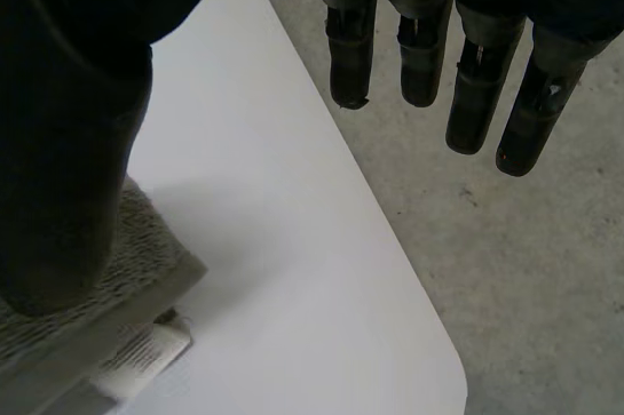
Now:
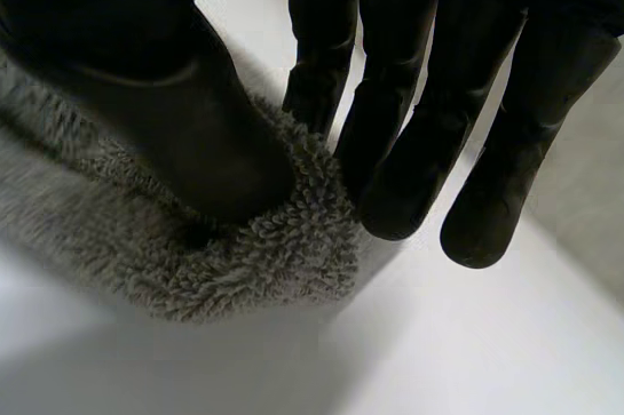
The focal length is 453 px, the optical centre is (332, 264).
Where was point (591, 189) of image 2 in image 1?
[399, 108]
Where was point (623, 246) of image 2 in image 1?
[412, 174]
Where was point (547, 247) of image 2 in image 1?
[343, 158]
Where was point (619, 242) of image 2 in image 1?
[410, 170]
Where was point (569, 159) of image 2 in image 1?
[387, 70]
